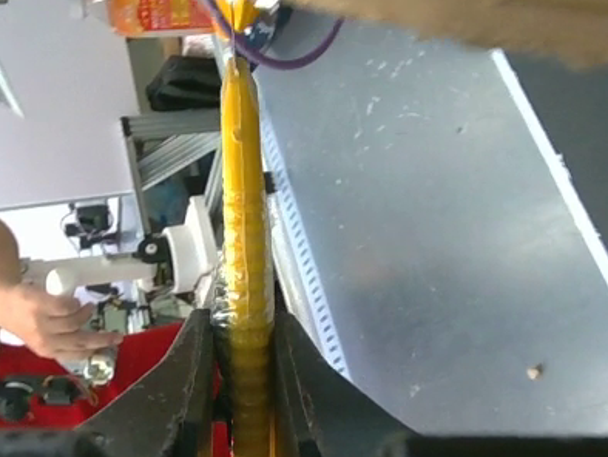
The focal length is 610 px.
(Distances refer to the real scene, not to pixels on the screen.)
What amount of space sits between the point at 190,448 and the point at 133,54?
2.457m

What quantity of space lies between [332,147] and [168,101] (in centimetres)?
193.5

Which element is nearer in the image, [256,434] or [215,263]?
[256,434]

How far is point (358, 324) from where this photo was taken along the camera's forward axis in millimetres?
563

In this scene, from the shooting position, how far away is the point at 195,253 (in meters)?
0.937

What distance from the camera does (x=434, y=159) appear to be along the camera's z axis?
41.9 cm

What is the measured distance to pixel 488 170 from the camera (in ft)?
1.218

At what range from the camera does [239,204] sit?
0.121 m

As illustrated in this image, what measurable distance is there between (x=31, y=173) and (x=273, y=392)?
7.276ft

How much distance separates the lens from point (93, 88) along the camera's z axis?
7.238 feet

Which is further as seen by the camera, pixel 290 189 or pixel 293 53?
pixel 290 189

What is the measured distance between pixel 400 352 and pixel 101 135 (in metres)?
1.962

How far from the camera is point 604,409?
318 millimetres

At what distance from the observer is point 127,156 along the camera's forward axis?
2233 millimetres

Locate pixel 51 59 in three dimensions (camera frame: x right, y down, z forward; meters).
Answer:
(-0.927, -0.621, 2.140)

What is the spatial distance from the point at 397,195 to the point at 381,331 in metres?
0.125

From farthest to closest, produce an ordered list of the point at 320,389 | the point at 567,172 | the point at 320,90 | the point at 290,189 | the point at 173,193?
the point at 173,193 → the point at 290,189 → the point at 320,90 → the point at 567,172 → the point at 320,389

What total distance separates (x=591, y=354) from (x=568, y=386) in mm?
28

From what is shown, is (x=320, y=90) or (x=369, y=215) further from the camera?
(x=320, y=90)

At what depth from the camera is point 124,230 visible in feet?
8.159

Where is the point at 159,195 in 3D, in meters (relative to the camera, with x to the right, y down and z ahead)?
(-0.634, -0.145, 2.603)

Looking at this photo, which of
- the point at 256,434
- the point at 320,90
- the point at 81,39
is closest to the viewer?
the point at 256,434

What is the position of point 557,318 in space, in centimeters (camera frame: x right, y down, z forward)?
(13.6, 4.9, 33.7)
